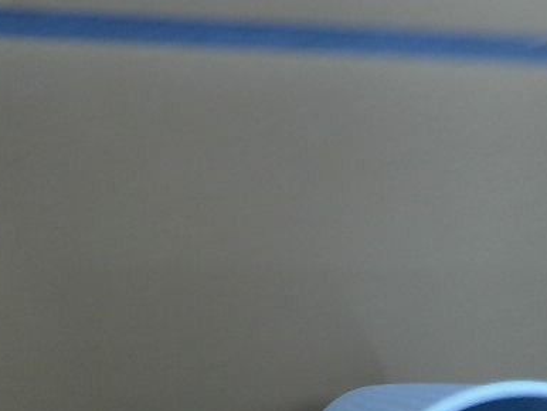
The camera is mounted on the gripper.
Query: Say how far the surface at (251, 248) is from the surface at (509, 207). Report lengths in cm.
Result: Approximately 9.8 cm
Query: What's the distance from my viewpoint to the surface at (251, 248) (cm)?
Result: Approximately 24.3 cm
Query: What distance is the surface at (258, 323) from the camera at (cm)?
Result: Approximately 24.8 cm
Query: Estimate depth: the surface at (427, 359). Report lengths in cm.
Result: Approximately 25.5 cm
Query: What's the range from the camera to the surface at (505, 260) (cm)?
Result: Approximately 25.1 cm
